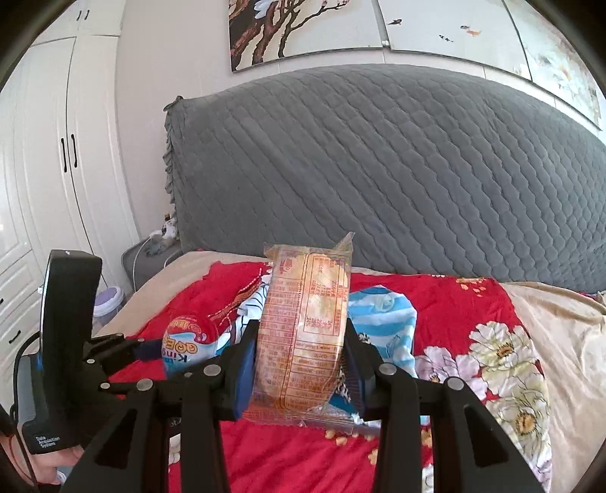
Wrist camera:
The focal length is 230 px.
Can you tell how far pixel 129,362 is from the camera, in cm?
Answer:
Somewhere near 14.9 centimetres.
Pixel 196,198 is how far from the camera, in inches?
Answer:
It's roughly 29.1 inches from the lens.
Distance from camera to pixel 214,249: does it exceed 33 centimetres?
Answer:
yes
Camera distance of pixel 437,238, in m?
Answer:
0.534 metres or so.
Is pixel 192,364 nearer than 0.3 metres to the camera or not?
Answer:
yes
